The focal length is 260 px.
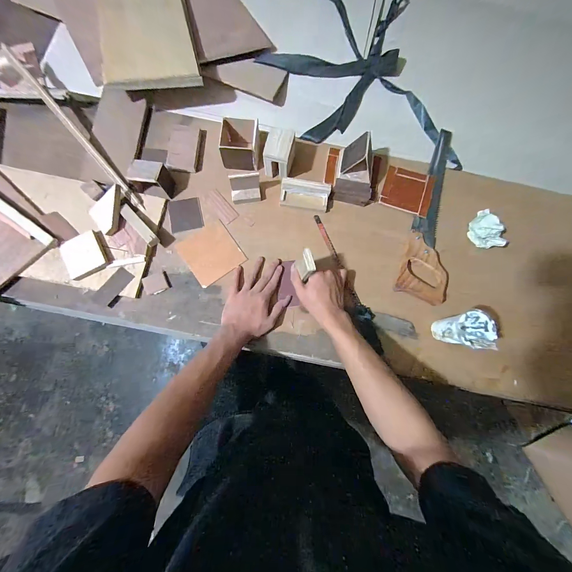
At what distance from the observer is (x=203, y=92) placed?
23.17 inches

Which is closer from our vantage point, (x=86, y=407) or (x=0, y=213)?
(x=0, y=213)

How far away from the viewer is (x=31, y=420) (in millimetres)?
1224

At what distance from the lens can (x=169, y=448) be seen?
29.8 cm

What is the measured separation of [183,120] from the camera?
0.578 meters

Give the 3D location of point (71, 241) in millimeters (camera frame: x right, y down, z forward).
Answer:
(-410, -85, 498)

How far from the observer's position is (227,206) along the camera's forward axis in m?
0.567

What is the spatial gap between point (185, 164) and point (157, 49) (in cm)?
21.3

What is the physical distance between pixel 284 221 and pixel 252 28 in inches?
18.48

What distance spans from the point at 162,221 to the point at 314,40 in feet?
1.876

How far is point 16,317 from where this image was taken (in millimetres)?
1258

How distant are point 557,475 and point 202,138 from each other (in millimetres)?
2212

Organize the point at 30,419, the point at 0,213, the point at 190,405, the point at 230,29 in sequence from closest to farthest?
the point at 190,405 < the point at 0,213 < the point at 230,29 < the point at 30,419

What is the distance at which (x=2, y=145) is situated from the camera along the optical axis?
0.548 metres

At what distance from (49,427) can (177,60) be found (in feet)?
5.229

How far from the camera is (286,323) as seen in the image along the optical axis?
0.526 metres

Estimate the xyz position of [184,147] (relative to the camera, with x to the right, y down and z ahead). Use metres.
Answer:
(-0.223, -0.303, 0.570)

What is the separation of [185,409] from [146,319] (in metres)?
0.243

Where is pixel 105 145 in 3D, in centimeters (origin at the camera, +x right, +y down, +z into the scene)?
(-37.9, -29.4, 54.6)

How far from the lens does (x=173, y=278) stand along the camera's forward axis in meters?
0.524

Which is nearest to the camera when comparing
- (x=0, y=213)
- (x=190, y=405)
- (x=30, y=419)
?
(x=190, y=405)

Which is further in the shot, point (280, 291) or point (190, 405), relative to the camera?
point (280, 291)
